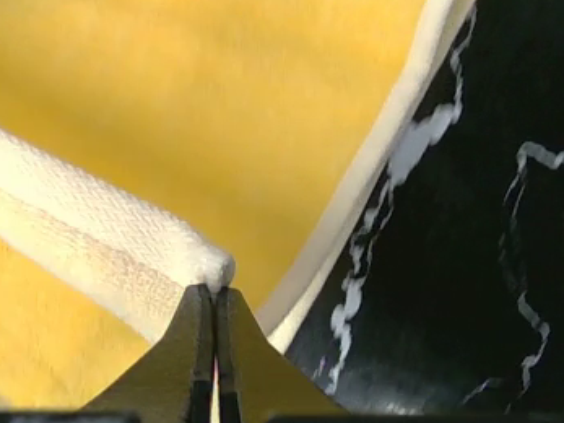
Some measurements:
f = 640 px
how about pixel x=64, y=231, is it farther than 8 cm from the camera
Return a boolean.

true

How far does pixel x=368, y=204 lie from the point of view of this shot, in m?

0.208

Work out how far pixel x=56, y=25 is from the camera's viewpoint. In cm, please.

23.1

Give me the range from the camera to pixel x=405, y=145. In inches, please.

8.0

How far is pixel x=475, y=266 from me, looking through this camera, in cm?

19.7

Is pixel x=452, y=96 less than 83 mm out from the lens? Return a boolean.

false

